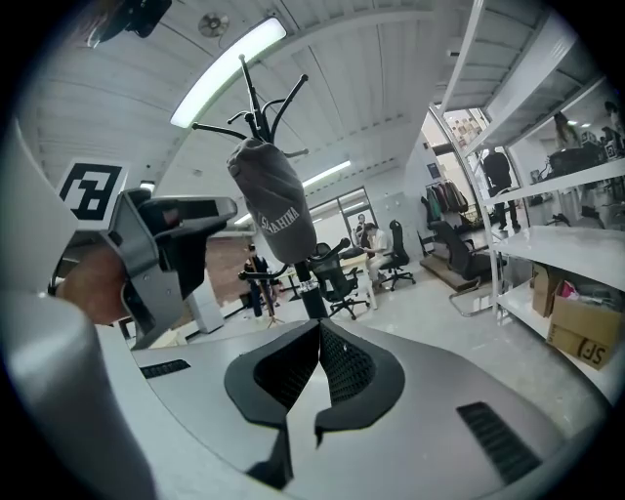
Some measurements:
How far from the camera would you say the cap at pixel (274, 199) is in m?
0.23 m
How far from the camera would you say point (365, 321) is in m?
1.71 m
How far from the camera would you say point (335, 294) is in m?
1.88 m
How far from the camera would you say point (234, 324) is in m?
2.96 m
